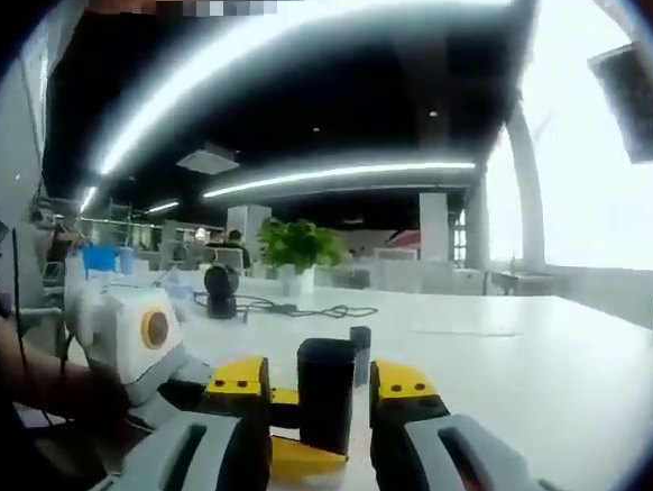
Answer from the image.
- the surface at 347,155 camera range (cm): 369.7
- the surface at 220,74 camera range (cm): 183.2
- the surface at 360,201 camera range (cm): 499.6
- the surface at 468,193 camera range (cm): 444.6
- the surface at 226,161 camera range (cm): 352.1
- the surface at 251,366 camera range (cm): 8.8
